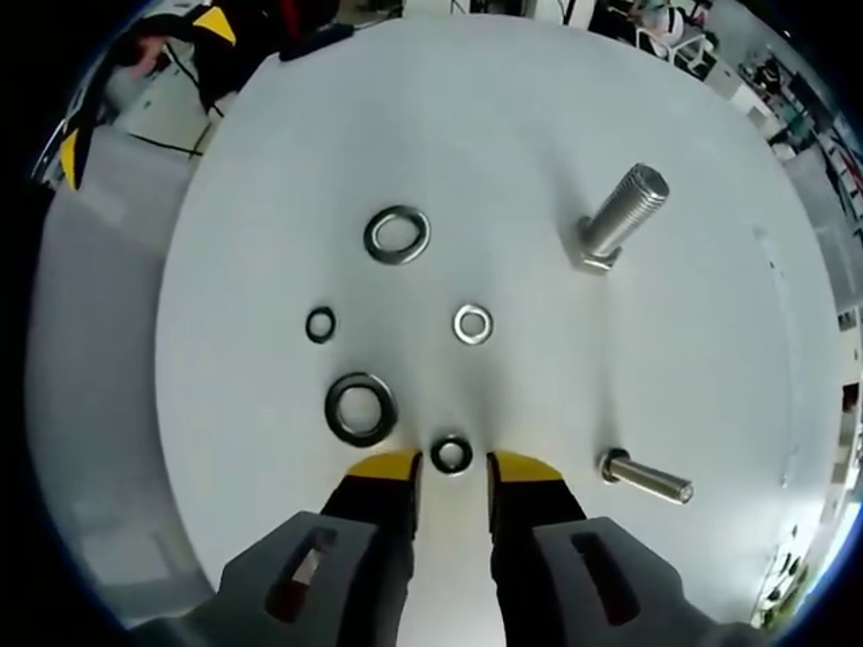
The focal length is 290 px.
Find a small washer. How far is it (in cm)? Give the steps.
Position in the image: (465, 310)
Edge pixels: (453, 324), (492, 324)
Size in pixels = 492 - 453 = 39 px
Actual size ≈ 1.8 cm
Distance from the camera = focal length · actual size / size in pixels = 290 · 1.8 / 39 = 13.4 cm
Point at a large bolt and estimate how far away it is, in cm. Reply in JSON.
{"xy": [639, 194], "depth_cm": 7.9}
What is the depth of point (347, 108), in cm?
16.9
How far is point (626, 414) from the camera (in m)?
0.122
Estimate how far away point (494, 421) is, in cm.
12.4
